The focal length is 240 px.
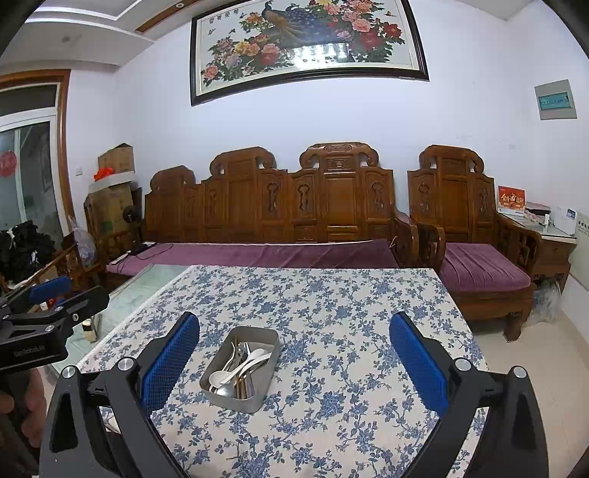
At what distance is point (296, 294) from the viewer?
2.503 feet

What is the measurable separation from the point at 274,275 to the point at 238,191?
37.84 inches

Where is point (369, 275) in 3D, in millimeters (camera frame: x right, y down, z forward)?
(281, 133, 839)

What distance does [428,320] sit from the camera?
0.551 metres

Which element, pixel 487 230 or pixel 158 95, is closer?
pixel 487 230

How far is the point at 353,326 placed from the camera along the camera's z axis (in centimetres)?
58.3

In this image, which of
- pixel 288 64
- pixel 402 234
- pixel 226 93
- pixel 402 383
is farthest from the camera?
pixel 226 93

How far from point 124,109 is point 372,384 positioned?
293.2cm

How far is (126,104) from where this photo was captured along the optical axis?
1.708 metres

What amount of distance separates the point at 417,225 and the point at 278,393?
965 millimetres

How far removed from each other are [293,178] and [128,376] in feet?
5.180

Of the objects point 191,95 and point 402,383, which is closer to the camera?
point 402,383

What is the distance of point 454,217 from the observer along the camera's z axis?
1315 mm

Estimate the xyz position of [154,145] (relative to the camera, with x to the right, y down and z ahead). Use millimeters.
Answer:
(-1297, -888, 1786)

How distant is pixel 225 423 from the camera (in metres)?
0.327

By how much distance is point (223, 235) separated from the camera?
5.647 feet

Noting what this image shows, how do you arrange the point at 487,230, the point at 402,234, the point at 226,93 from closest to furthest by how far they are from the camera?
1. the point at 402,234
2. the point at 487,230
3. the point at 226,93

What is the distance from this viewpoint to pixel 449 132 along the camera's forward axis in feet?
4.057

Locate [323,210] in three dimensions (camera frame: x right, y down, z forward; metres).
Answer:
(0.192, -0.188, 1.534)

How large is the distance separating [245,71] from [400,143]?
48.84 inches

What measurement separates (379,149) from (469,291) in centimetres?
103.9

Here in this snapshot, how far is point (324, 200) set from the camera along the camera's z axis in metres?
1.528
